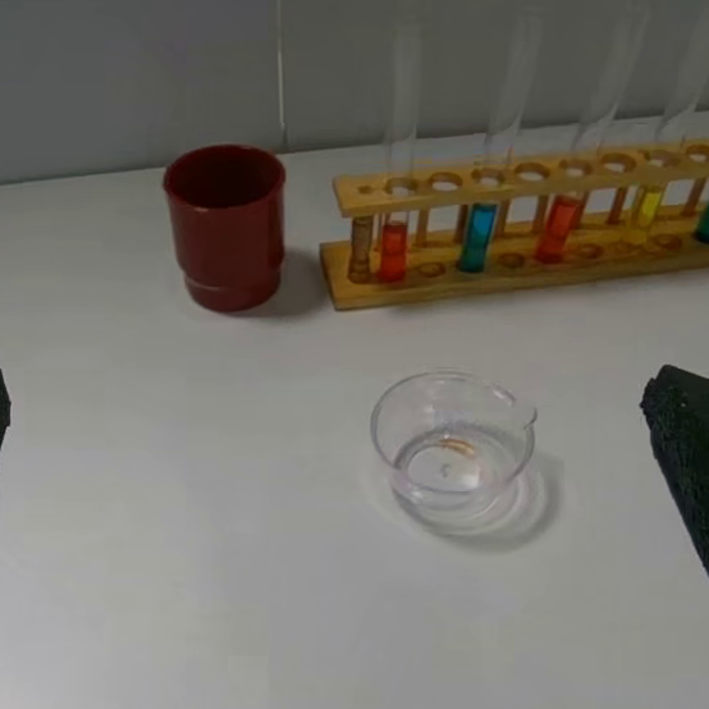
Along its longest axis, the dark red opaque cup measures 11.3 centimetres.
A grasp on the dark red opaque cup requires a jaw opening of about 7.3 centimetres.
The distance from the camera to the dark red opaque cup comes out to 58.5 centimetres.
